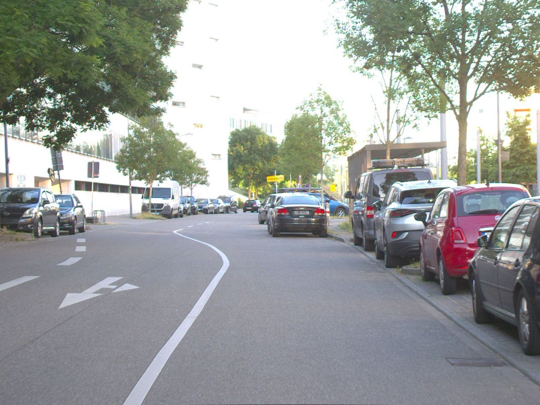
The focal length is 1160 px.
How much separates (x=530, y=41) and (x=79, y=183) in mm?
53231

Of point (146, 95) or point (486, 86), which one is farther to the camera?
point (146, 95)

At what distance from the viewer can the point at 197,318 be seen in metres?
13.4

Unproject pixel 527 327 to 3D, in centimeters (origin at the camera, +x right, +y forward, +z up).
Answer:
(232, 1040, -112)

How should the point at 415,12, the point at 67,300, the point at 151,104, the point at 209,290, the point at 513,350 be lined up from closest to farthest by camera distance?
the point at 513,350
the point at 67,300
the point at 209,290
the point at 415,12
the point at 151,104

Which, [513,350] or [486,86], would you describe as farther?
[486,86]

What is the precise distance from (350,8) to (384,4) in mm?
3397

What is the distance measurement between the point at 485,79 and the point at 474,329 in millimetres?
9210

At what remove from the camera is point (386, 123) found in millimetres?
33503

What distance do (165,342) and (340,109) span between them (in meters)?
50.5

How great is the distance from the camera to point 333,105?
60.6 meters

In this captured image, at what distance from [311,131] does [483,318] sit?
47.7m

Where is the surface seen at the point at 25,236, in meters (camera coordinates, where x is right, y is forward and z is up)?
(-6.95, 33.00, -0.96)

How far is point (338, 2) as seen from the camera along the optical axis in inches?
745

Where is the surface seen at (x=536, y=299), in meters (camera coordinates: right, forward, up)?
(2.31, 10.00, -0.83)

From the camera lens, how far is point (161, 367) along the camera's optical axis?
9805mm

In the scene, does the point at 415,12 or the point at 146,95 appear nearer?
the point at 415,12

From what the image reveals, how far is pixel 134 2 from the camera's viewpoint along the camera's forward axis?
32.9 metres

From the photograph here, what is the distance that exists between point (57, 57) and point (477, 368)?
1362 centimetres

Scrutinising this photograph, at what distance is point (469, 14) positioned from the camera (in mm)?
21119

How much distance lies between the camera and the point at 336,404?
8244mm

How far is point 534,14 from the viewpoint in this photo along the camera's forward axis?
17.5 m

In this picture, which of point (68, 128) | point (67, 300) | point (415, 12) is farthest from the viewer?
point (68, 128)
